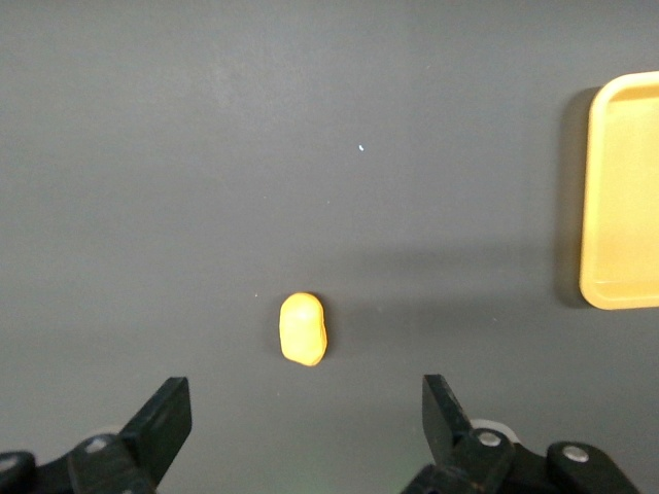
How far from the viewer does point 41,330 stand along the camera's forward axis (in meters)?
0.537

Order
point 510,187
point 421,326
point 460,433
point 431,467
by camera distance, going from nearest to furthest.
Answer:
point 431,467
point 460,433
point 510,187
point 421,326

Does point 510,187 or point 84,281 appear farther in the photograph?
point 84,281

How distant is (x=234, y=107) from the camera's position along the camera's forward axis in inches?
18.11

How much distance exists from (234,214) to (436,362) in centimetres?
32.4

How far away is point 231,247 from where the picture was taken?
1.641 ft

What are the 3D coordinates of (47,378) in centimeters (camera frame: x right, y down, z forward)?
(-39.9, 17.8, 55.4)

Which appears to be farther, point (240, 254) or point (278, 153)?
point (240, 254)

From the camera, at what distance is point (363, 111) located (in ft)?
1.496

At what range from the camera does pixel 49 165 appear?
1.584 ft

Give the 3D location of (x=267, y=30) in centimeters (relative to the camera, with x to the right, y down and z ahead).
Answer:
(-7.3, -24.5, 43.9)

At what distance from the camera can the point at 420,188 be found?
1.557 ft

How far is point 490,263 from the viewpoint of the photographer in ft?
1.619

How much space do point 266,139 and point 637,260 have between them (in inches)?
18.59

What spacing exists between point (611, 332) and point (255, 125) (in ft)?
1.695

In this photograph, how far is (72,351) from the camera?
0.543 m

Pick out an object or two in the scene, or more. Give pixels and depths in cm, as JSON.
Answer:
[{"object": "potato", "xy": [302, 329], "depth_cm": 47.6}]

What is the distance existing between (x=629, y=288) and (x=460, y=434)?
0.490 m
